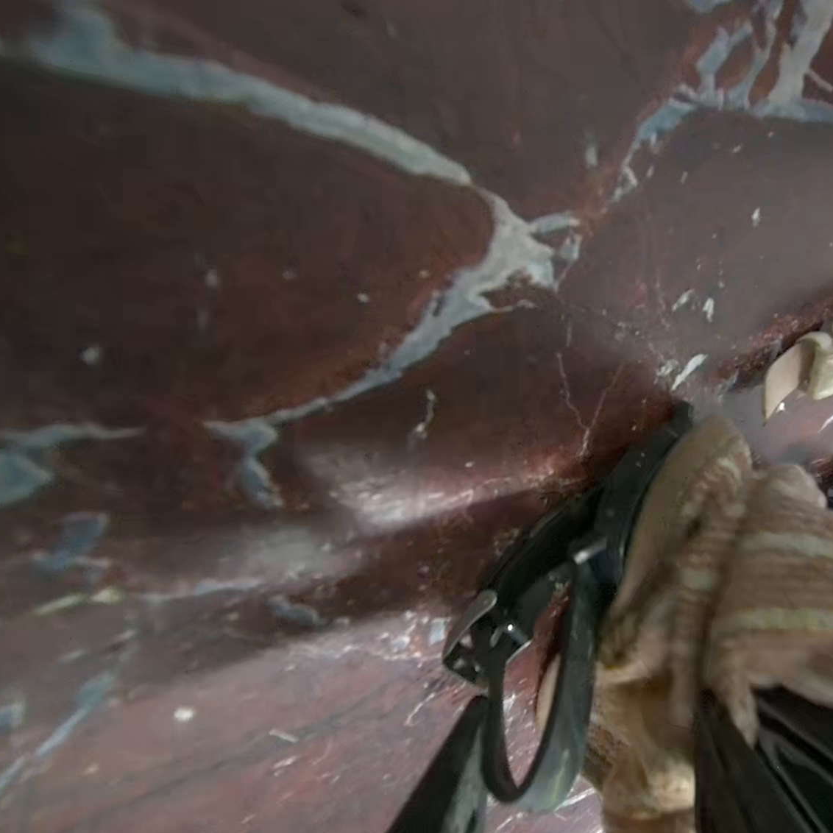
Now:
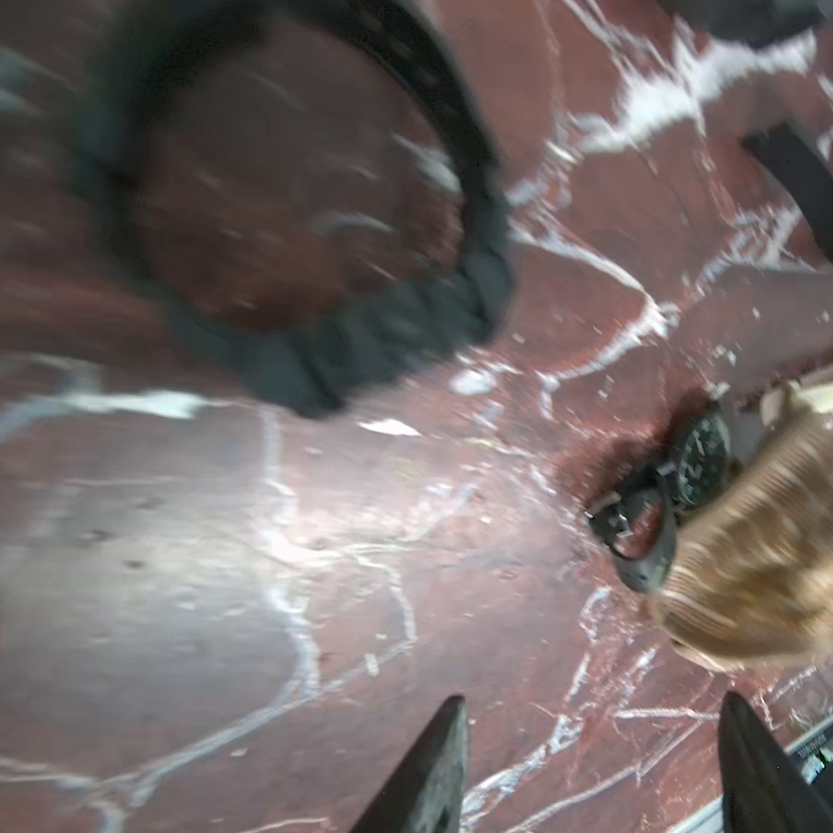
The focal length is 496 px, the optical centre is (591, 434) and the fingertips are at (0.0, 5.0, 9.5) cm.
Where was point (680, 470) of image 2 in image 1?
[620, 538]
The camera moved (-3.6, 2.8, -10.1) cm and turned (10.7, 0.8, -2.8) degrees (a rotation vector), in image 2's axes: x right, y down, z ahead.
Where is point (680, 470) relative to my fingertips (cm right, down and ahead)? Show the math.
In image 1: (620, 538)
Lens distortion: small
With the camera's turn undone = (620, 538) rotated by (-10.7, -0.8, 2.8) degrees = (607, 641)
Parallax in y = 641 - 470 = 171 px
Pixels from centre = 641 - 434 = 207 px
Depth = (focal length · move down - pixels from centre · move ahead) / parallax = (496 · 2.8 - 207 · (-10.1)) / 171 = (1388.8 - (-2090.7)) / 171 = 3479.5 / 171 = 20.3 cm
Right of the camera = (x - centre x) · depth / focal length = (680 - 591) · 20.3 / 496 = 3.6 cm
Down from the camera = (y - centre y) · depth / focal length = (470 - 434) · 20.3 / 496 = 1.5 cm
Offset = (right, down, depth) - fingertips = (3.6, 1.5, 20.3) - (0.0, 5.0, 9.5) = (3.6, -3.5, 10.8) cm
Between the fingers? no
